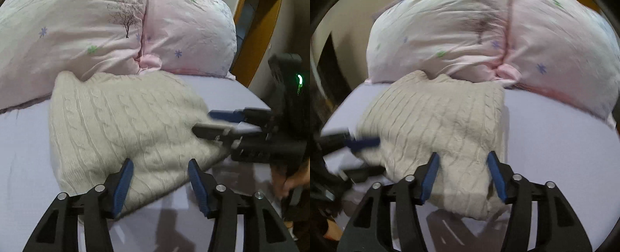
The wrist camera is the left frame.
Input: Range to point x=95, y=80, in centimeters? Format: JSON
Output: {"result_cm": 22.8}
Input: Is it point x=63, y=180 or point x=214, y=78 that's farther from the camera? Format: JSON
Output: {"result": "point x=214, y=78"}
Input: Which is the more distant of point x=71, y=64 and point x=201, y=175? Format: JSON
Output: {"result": "point x=71, y=64"}
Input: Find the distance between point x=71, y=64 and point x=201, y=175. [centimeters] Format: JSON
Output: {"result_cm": 26.0}
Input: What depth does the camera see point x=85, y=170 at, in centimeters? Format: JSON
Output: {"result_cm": 9.2}
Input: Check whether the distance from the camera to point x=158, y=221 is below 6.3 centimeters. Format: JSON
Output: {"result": false}
